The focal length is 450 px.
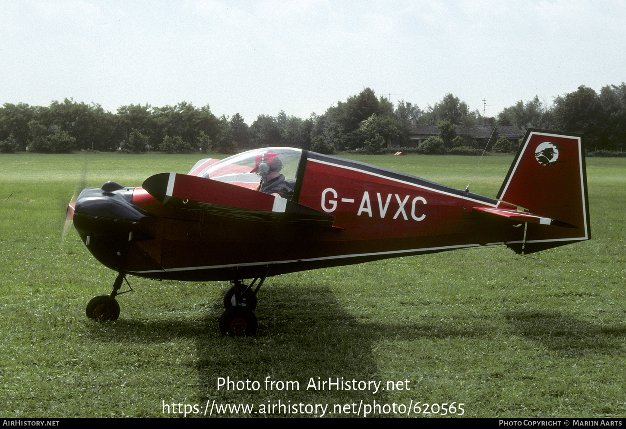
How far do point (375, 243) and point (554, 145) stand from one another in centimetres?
302

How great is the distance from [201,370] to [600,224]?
49.4ft

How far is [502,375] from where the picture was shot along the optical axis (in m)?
4.78

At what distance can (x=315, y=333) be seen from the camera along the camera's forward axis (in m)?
5.92

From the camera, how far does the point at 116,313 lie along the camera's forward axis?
6.32 meters

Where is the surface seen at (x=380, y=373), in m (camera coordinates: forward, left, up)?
(4.80, -0.72, -1.70)

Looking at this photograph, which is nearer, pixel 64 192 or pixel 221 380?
pixel 221 380

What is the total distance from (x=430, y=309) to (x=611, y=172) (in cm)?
5257

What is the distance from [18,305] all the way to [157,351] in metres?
3.08

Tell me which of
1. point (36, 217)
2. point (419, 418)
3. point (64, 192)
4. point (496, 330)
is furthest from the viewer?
point (36, 217)

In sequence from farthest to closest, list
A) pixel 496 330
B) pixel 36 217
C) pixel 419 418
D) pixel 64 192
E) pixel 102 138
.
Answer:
1. pixel 102 138
2. pixel 36 217
3. pixel 64 192
4. pixel 496 330
5. pixel 419 418

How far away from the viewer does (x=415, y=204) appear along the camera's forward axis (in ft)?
20.2

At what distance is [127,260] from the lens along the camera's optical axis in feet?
19.4

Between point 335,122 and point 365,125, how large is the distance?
3.81 metres

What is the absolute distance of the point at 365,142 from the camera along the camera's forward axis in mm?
42844

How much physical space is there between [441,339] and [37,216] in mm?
15128

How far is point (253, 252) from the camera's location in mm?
5941

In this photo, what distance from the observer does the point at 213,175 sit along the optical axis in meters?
6.23

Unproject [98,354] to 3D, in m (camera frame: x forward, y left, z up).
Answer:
(5.18, 2.47, -1.61)

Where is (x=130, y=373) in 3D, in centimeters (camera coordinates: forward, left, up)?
(477, 194, -168)

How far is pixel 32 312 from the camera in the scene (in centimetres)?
651

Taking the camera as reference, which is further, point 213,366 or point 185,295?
point 185,295

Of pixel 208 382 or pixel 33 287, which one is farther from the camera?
pixel 33 287
